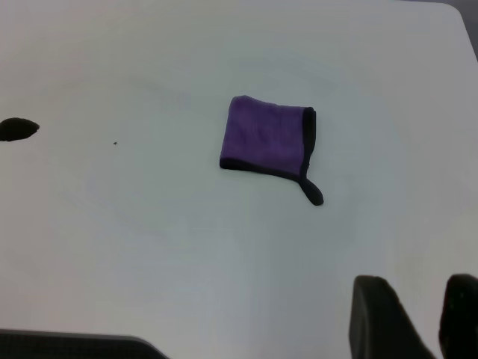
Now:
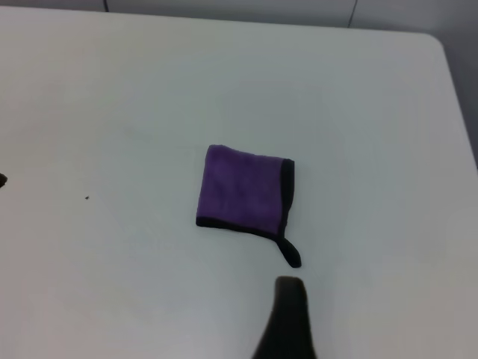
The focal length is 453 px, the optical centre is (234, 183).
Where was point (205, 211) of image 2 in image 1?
[228, 153]
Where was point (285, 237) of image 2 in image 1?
[307, 178]
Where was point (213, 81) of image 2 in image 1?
[237, 45]
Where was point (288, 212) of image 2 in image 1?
[310, 155]
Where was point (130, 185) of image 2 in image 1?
[156, 132]
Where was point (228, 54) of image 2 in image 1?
[251, 22]
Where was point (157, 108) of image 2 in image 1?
[182, 67]
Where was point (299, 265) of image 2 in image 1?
[321, 203]
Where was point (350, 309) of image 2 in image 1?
[374, 243]
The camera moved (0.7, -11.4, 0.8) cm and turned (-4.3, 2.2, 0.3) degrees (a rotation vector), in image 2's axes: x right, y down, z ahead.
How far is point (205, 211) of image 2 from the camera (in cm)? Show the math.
In image 1: (228, 153)
Lens distortion: small
With the camera's turn undone = (228, 153) rotated by (4.3, -2.2, -0.3) degrees = (210, 119)
Shift in y = 119 - 211 = -92 px
Pixels from centre = 119 - 183 = -64 px
Depth = (focal length * move down - pixels from centre * move ahead) / shift = (453 * (-11.4) - (-64) * 0.8) / (-92) = (-5164.2 - (-51.2)) / (-92) = -5113 / (-92) = 55.6 cm
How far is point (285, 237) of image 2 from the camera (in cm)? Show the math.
In image 1: (307, 178)
Lens distortion: small
With the camera's turn undone = (307, 178) rotated by (4.3, -2.2, -0.3) degrees = (289, 144)
Shift in y = 144 - 237 = -93 px
Pixels from centre = 144 - 183 = -39 px
Depth = (focal length * move down - pixels from centre * move ahead) / shift = (453 * (-11.4) - (-39) * 0.8) / (-93) = (-5164.2 - (-31.2)) / (-93) = -5133 / (-93) = 55.2 cm
